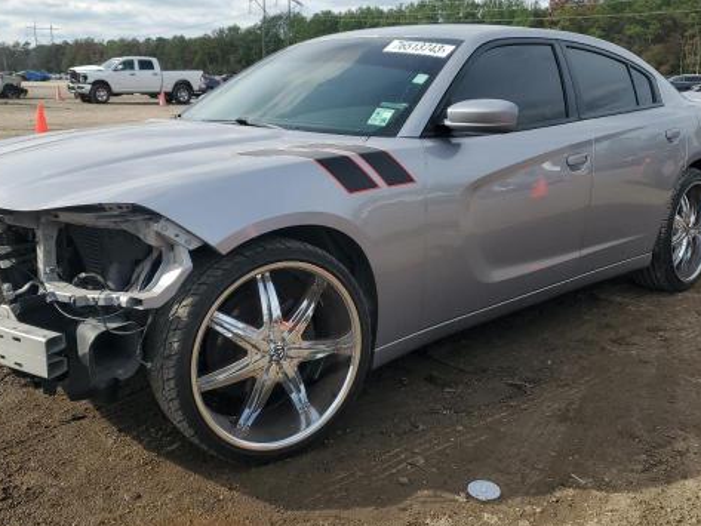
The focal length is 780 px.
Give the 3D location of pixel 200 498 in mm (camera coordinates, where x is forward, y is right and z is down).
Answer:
(2695, -514, 807)

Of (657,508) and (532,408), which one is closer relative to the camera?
(657,508)

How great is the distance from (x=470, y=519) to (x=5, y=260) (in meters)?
1.82

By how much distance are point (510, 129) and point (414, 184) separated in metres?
0.51

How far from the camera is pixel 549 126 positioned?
3.94 m

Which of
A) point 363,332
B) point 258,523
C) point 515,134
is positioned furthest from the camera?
point 515,134

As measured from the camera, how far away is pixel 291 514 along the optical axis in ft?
8.60

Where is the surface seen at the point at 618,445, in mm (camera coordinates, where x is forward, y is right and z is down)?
(3162, 1050, 714)

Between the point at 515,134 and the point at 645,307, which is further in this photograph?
the point at 645,307

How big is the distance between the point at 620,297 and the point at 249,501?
10.6ft

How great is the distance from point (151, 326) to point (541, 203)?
2.05 metres

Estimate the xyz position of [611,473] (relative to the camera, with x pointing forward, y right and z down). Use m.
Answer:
(2.95, 0.95, 0.77)

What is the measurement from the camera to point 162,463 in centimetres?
291

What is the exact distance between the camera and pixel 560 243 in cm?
400

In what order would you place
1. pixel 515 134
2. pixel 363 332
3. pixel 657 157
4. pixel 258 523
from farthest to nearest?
pixel 657 157 > pixel 515 134 > pixel 363 332 > pixel 258 523

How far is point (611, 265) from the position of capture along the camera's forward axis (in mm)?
4521

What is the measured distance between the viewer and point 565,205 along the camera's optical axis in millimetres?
3943

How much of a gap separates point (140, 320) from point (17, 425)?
102 centimetres

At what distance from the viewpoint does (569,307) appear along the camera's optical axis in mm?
4839

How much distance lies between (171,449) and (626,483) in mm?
1676

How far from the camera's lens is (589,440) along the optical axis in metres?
3.19

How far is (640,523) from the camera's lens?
8.64 feet
